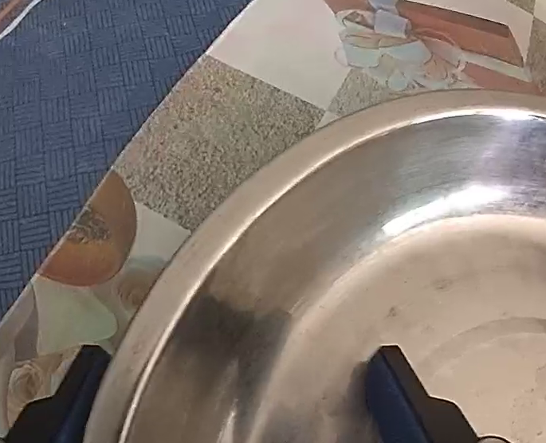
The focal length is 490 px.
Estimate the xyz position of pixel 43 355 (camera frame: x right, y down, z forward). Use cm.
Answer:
(-6.1, 3.6, 11.8)

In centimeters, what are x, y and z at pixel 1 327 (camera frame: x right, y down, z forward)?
(-7.6, 3.0, 12.0)

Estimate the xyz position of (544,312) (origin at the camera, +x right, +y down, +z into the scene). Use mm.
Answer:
(81, 26, 128)

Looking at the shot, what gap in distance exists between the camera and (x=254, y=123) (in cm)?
15.7

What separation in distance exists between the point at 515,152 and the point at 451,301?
45 millimetres

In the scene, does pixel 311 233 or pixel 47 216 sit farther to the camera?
pixel 47 216

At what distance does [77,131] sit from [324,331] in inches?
4.00

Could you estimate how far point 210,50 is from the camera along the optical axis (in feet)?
0.556

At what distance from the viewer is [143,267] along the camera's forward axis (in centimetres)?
13.2

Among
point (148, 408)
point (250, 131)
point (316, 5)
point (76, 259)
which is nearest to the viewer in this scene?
point (148, 408)

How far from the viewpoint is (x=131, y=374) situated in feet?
0.273

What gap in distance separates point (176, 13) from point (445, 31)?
113 mm

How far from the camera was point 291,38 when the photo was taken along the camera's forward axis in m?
0.176

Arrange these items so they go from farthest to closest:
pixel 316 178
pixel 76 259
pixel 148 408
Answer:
1. pixel 76 259
2. pixel 316 178
3. pixel 148 408

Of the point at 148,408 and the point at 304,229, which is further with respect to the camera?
the point at 304,229

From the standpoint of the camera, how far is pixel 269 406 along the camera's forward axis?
108 mm

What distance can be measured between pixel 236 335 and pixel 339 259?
33mm

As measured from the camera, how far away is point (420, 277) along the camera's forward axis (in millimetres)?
126

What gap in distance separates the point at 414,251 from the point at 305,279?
33 millimetres

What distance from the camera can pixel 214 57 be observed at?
0.168m

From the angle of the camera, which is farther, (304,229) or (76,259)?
(76,259)

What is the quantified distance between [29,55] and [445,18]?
176mm

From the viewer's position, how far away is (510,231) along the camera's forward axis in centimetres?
13.4
